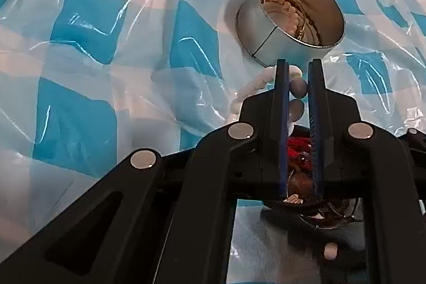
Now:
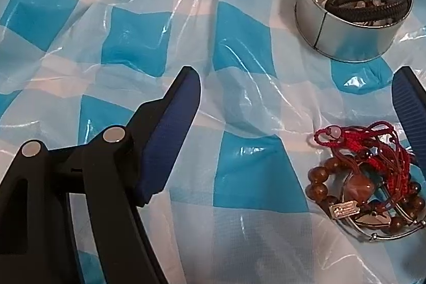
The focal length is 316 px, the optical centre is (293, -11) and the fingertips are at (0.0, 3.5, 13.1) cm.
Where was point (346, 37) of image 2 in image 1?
[282, 50]
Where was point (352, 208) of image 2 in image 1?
[295, 201]
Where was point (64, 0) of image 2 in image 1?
out of view
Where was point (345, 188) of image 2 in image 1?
[290, 182]
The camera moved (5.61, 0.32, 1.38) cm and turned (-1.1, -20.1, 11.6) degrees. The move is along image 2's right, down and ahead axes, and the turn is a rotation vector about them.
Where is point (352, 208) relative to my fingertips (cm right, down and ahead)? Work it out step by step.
In image 1: (295, 201)
Lens distortion: noticeable, but triangulation still works here
Corrected for the turn = (295, 201) rotated by (1.1, 20.1, -11.6) degrees = (457, 195)
Shift in x = 457 - 352 = 105 px
Pixels from centre = 457 - 293 = 164 px
Depth = (focal length × move right - pixels from centre × move ahead) / shift = (316 × 5.61 - 164 × 1.38) / 105 = (1772.76 - 226.32) / 105 = 1546.44 / 105 = 14.7 cm
Right of the camera ≈ 3.4 cm
Down from the camera ≈ 12.6 cm
Offset = (right, down, depth) - fingertips = (3.4, 12.6, 14.7) - (0.0, 3.5, 13.1) = (3.4, 9.1, 1.6) cm
If I closed now, would that point be between the fingertips? no
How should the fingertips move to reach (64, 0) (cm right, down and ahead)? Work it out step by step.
In image 1: out of view, so can't triangulate
Depth by eye ≈ 20.8 cm
Right of the camera ≈ -18.7 cm
Down from the camera ≈ 0.8 cm
Offset = (right, down, depth) - fingertips = (-18.7, 0.8, 20.8) - (0.0, 3.5, 13.1) = (-18.7, -2.7, 7.7) cm
If I closed now, would that point be between the fingertips? no
